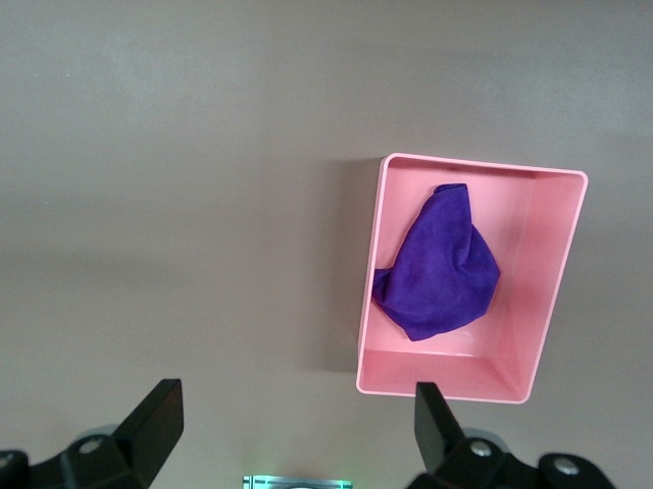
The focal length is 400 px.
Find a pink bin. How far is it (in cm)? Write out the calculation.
Pixel: (524, 206)
Endpoints: (456, 398), (484, 163)
Span in pixels = sqrt((484 - 456)^2 + (398 - 163)^2) = 237 px
True span: about 33.1 cm
Distance = focal length * true span / span in pixels = 400 * 33.1 / 237 = 55.9 cm
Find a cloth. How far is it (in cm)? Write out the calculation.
Pixel: (439, 285)
Endpoints: (413, 224), (453, 328)
Span in pixels = sqrt((453 - 413)^2 + (328 - 224)^2) = 111 px
True span: about 17.2 cm
Distance = focal length * true span / span in pixels = 400 * 17.2 / 111 = 62.0 cm
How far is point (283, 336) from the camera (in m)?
0.62
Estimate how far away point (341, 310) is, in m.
0.61
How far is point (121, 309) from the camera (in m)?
0.61
